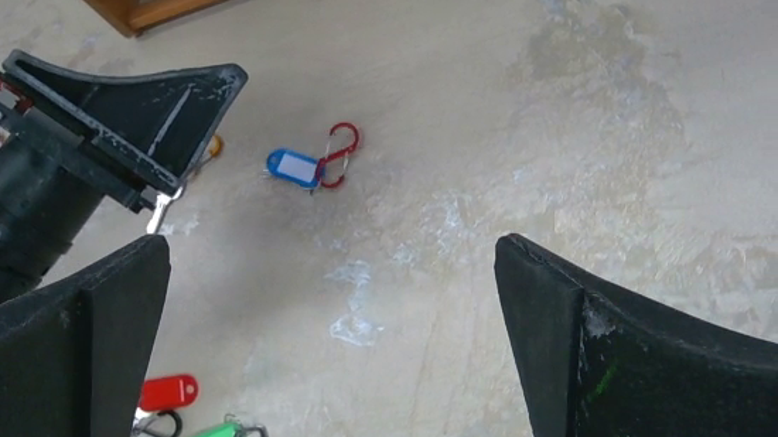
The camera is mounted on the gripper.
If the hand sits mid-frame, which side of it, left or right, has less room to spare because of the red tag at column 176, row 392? left
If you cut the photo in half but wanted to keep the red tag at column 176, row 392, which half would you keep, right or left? left
